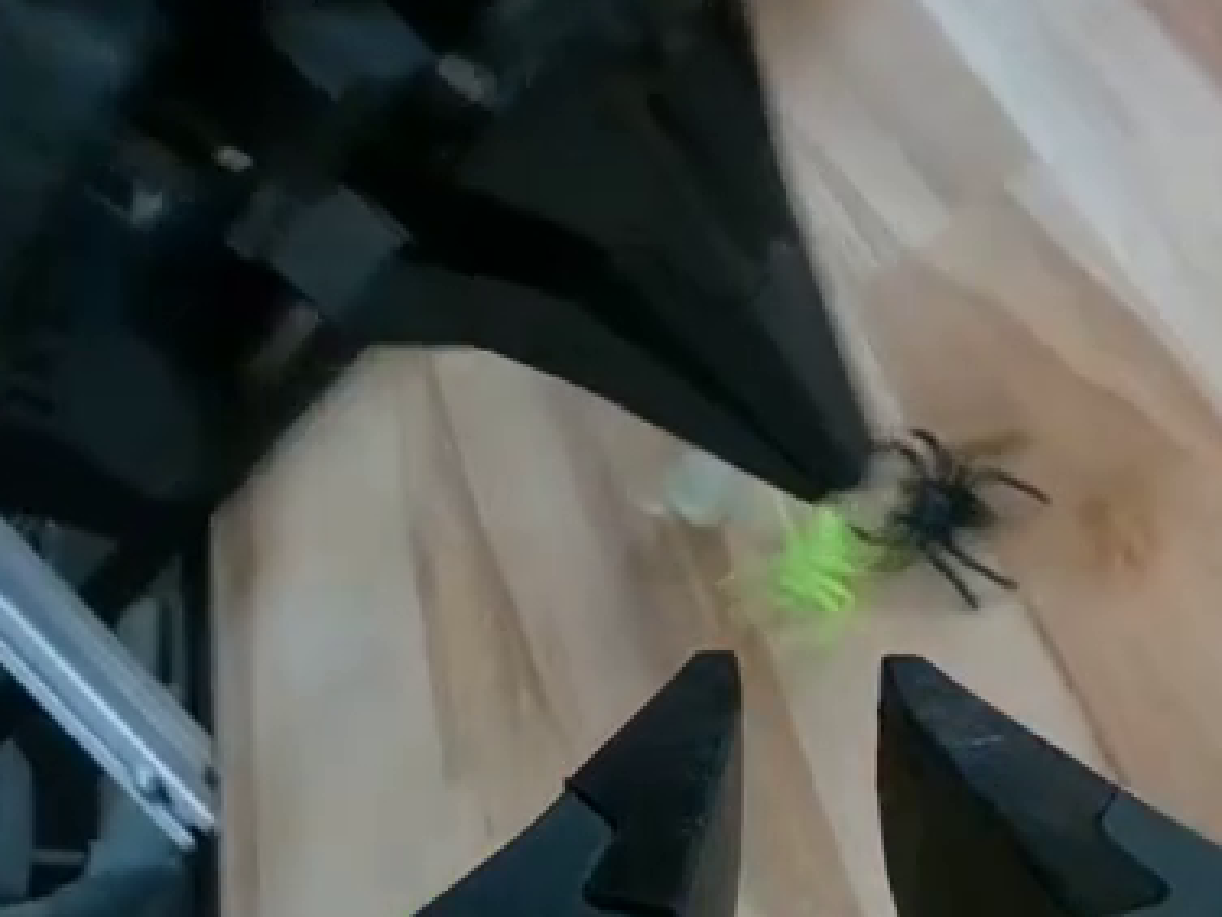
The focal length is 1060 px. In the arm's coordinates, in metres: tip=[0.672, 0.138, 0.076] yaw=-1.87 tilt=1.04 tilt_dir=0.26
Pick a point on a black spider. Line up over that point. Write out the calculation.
Black spider: at (950, 512)
Going straight down, the gripper lands at: (1086, 803)
Error right in the image ≈ -0.014 m
Error up in the image ≈ 0.050 m
Image right, in the arm's axes = (cos(yaw), sin(yaw)) = (cos(-1.87), sin(-1.87)) = (-0.295, -0.956)
Image up, in the arm's axes = (-sin(yaw), cos(yaw)) = (0.956, -0.295)
Move = error right × image right + error up × image up = -0.014 × (-0.295, -0.956) + 0.050 × (0.956, -0.295) = (0.052, -0.001) m
Goal = tip + move = (0.672, 0.138) + (0.052, -0.001) = (0.724, 0.137) m
Length of the move = √(0.052² + (-0.001)²) = 0.052 m
Lined up before moving (within 0.02 m)? 0.052 ≥ 0.02, so no
